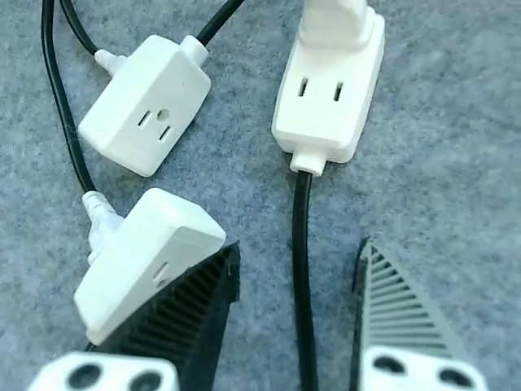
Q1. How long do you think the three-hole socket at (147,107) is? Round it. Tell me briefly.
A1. My estimate is 6 cm.

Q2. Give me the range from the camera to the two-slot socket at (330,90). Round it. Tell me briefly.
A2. Looks like 14 cm.

